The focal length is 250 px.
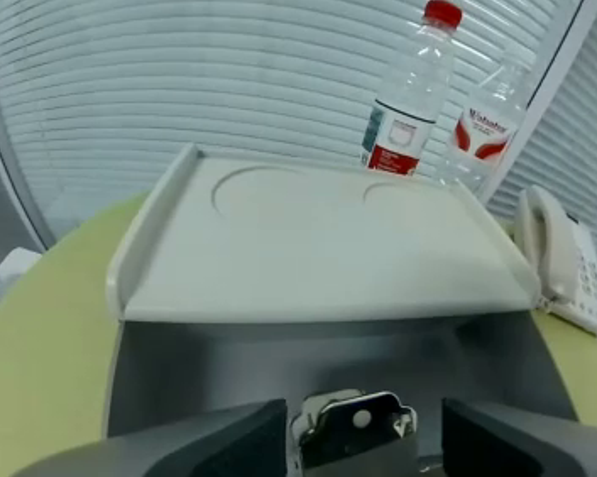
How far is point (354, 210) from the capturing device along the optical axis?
6.87 inches

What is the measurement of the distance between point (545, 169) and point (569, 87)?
0.17 metres

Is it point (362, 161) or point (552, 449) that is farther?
point (362, 161)

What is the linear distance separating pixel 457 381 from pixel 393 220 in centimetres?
13.2

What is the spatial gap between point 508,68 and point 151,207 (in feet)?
1.04

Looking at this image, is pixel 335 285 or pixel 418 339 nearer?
pixel 335 285

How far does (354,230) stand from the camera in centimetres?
15.9

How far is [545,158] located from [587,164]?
0.13m

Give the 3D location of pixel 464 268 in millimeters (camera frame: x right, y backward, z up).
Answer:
(108, -143, -17)

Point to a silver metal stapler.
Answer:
[354,432]

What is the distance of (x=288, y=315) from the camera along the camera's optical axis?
113 millimetres

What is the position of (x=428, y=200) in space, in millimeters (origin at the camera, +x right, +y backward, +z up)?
(109, -199, 35)

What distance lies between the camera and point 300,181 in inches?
7.60

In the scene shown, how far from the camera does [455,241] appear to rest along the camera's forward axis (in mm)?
163

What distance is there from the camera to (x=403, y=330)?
0.17 meters

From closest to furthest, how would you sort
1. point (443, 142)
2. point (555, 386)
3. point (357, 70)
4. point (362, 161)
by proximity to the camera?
point (555, 386)
point (362, 161)
point (357, 70)
point (443, 142)

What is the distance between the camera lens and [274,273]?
129mm

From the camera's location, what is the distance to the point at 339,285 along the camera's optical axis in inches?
4.98
